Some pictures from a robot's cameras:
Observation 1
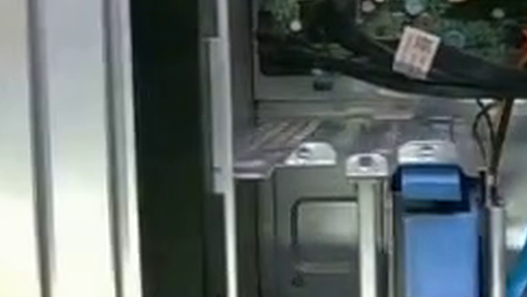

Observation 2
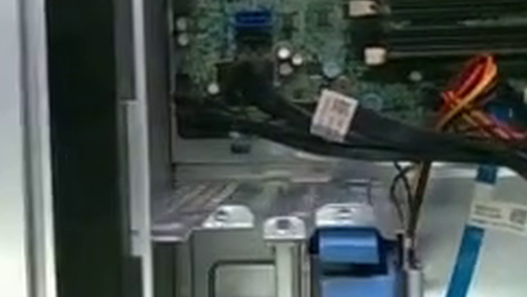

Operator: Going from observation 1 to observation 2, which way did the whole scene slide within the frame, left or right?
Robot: left
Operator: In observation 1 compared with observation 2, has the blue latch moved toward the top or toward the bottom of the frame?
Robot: toward the top
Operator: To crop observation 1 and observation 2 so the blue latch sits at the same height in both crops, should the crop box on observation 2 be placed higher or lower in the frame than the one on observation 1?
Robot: lower
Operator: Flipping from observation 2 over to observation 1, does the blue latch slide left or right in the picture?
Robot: right
